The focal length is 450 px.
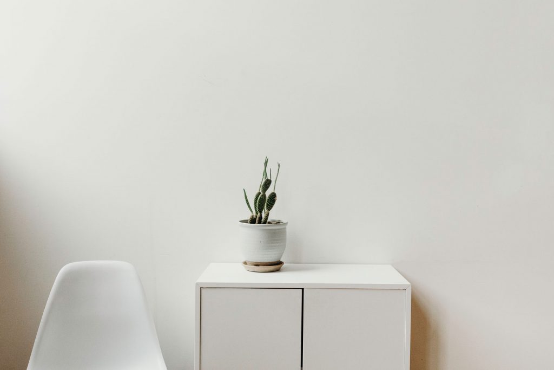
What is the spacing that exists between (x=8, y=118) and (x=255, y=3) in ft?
3.94

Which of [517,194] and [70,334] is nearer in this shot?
[70,334]

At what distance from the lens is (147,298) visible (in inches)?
80.9

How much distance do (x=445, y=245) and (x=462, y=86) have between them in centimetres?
70

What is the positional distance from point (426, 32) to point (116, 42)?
1.36 meters

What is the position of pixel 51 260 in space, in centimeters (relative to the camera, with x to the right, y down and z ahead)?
(-101, 34, 203)

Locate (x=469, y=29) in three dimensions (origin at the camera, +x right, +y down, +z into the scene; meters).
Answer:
(0.84, -0.68, 1.99)

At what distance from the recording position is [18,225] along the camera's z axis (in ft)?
6.66

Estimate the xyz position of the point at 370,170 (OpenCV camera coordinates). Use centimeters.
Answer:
(41, -6, 201)

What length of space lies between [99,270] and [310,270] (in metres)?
0.83

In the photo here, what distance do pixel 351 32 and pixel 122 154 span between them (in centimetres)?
114

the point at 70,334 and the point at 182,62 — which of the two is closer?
the point at 70,334

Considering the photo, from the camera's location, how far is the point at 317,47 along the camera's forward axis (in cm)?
199

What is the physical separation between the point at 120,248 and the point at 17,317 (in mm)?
564

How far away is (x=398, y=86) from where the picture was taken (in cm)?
199

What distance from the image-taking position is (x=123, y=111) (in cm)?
200

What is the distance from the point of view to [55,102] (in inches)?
78.9

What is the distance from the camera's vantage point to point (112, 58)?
2.00m

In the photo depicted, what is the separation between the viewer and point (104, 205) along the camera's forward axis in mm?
2023

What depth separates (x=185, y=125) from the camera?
200 cm
